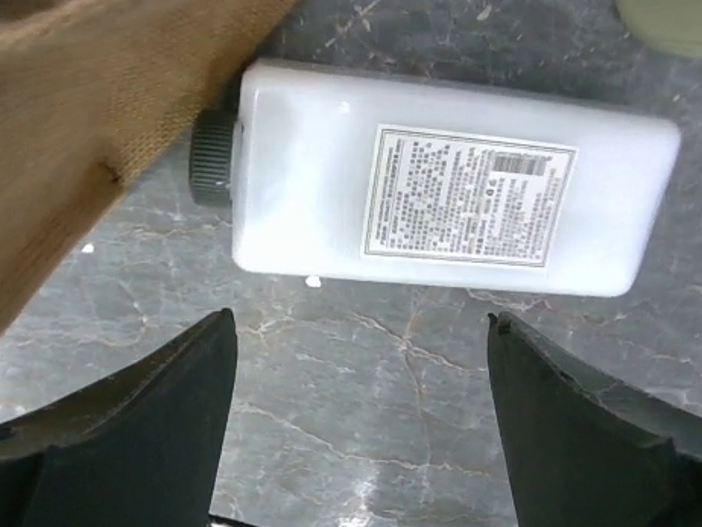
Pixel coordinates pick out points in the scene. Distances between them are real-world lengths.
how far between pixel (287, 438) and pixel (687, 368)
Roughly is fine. 0.22 meters
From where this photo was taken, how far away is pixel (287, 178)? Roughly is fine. 0.21 meters
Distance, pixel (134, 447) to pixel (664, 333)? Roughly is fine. 0.30 meters
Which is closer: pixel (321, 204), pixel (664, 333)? pixel (321, 204)
